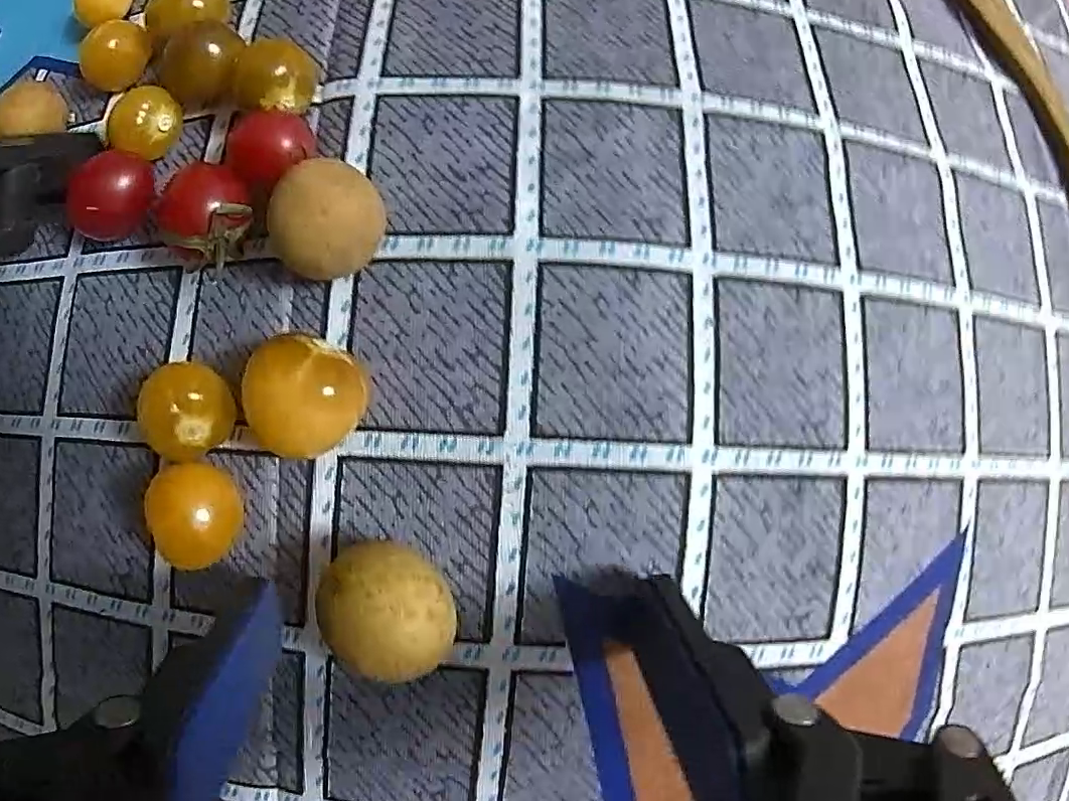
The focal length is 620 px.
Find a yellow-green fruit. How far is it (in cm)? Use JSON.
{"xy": [388, 616], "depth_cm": 10.4}
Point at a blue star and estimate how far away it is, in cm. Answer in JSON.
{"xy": [29, 26], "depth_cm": 14.9}
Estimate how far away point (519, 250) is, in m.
0.127
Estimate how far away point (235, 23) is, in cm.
13.9
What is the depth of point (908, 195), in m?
0.121
